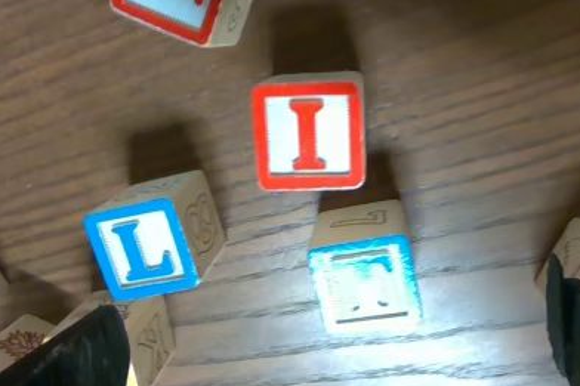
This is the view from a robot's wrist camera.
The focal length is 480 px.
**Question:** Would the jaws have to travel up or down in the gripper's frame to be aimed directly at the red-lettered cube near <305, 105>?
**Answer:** up

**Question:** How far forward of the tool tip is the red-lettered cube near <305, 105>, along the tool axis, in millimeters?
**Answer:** 52

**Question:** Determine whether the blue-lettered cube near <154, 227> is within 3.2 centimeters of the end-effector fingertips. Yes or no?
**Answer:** No

